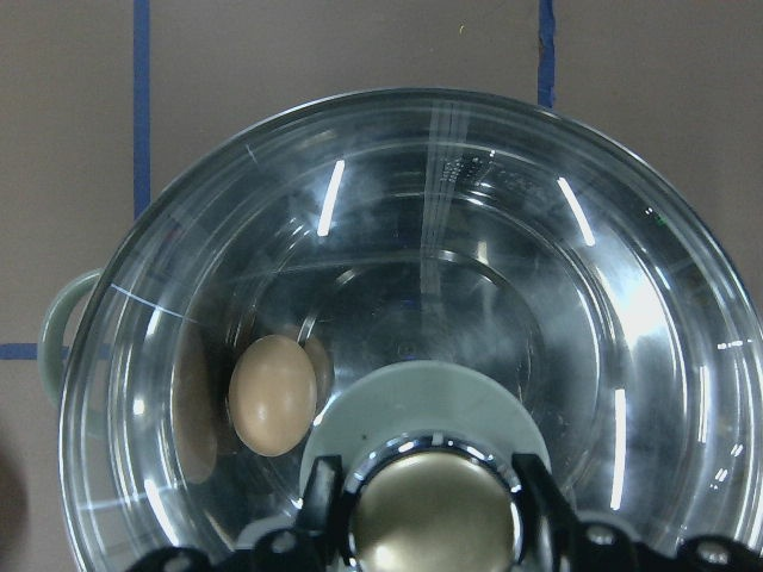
Tell me the width of the egg near (271, 392) in the real world. Answer in m. about 0.041 m
Depth of the egg near (271, 392) from the viewer? Answer in m. about 0.260 m
